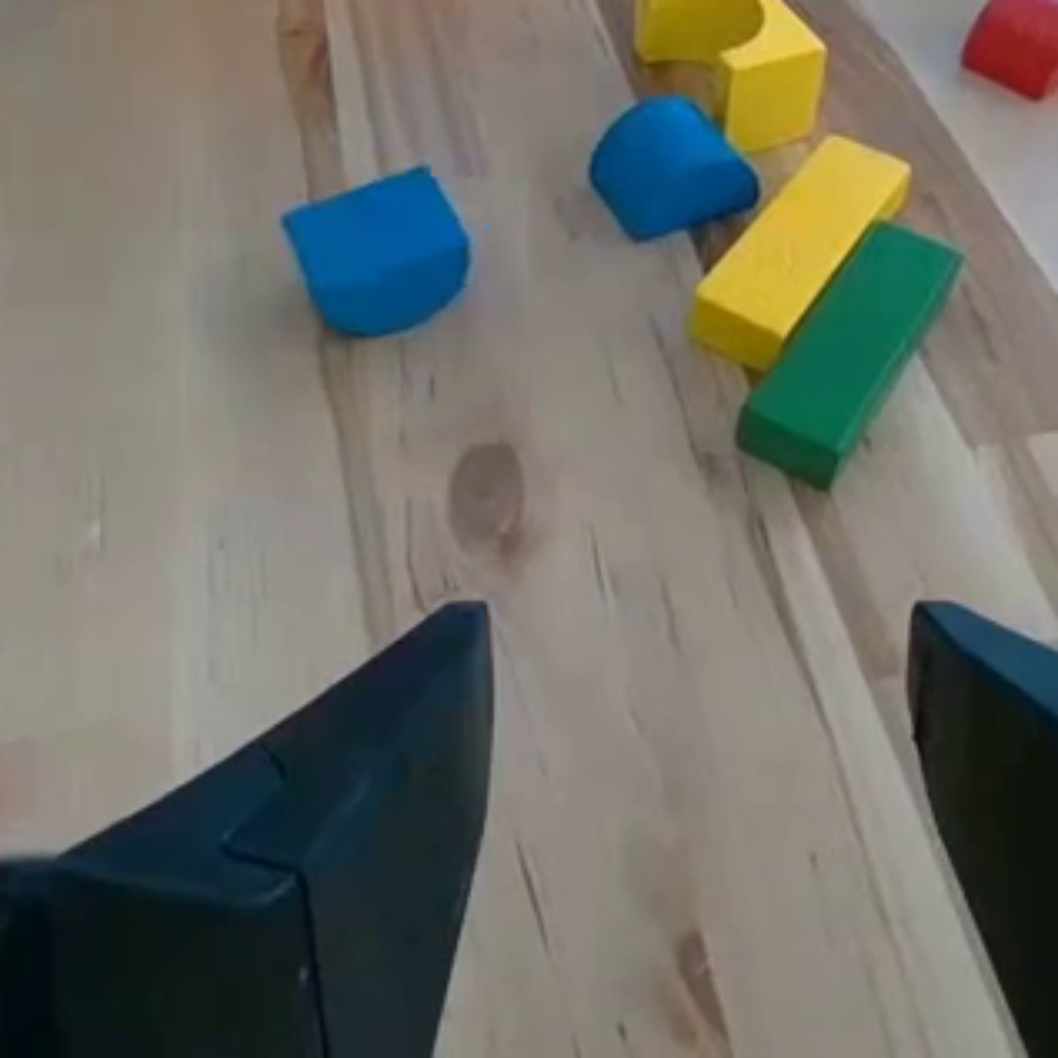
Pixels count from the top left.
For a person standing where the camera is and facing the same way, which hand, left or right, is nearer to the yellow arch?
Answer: right
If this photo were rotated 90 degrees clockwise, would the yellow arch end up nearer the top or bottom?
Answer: bottom
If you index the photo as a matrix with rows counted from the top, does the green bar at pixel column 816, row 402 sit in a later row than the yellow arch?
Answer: yes
